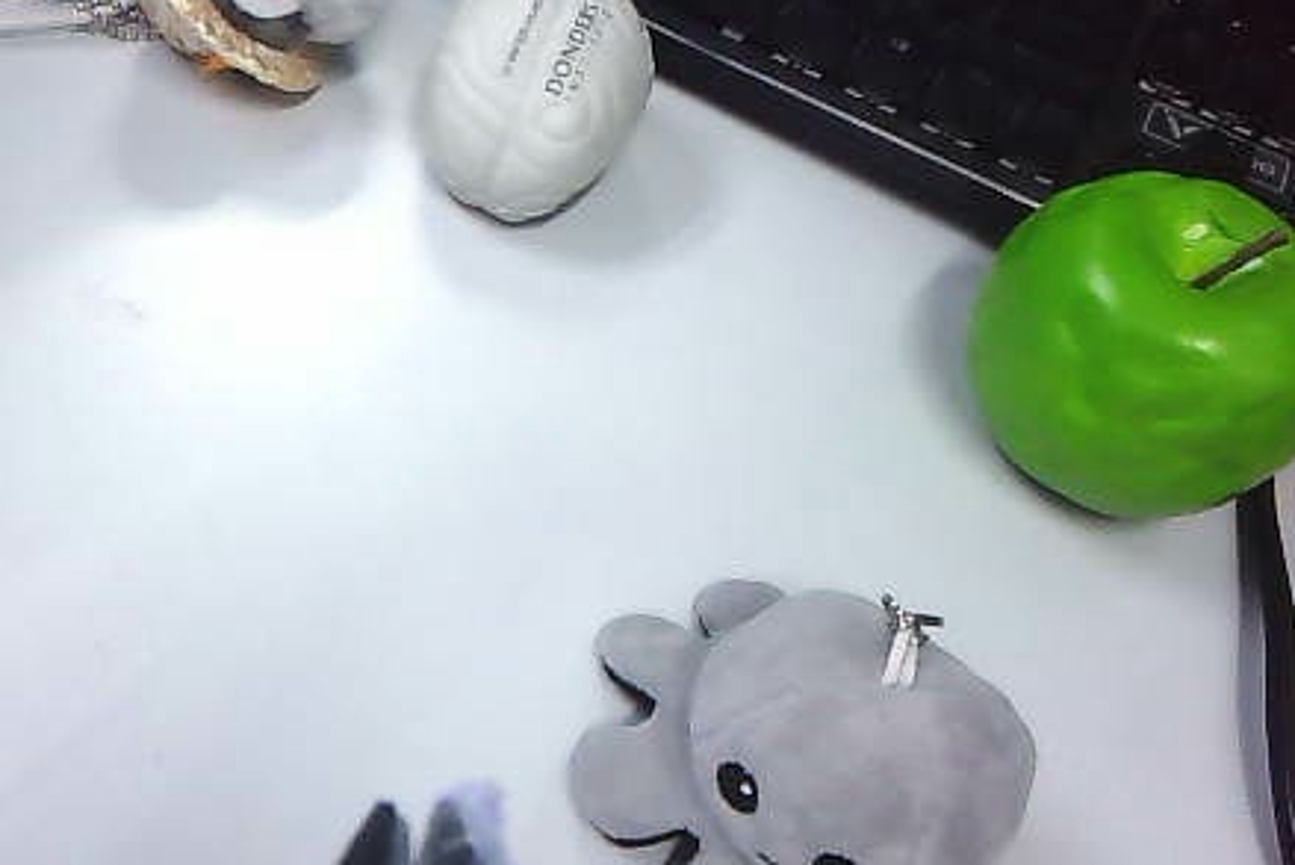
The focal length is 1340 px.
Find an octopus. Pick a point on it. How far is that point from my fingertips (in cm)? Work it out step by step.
Where the fingertips would meet: pixel (410, 816), depth ≈ 9.6 cm
Octopus: pixel (824, 798), depth ≈ 22.5 cm
Ahead = object depth - fingertip depth = 22.5 - 9.6 = 12.9 cm
Right of the fingertips ≈ 5.7 cm
Down from the fingertips ≈ 4.7 cm
Total distance = sqrt(ahead^2 + right^2 + down^2) = sqrt(12.9^2 + 5.7^2 + 4.7^2) = 14.9 cm
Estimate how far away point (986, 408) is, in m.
0.34
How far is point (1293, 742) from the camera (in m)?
0.29
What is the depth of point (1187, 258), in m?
0.31
